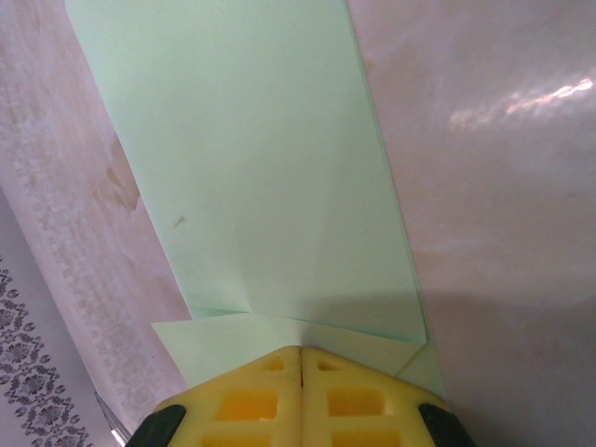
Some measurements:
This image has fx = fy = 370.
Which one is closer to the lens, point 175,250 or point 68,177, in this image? Point 175,250
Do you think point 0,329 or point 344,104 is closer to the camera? Point 344,104
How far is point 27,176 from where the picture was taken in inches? 12.5 inches
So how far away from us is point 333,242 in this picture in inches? 2.8 inches
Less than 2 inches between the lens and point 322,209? No
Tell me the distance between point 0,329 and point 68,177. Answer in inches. 20.0 inches
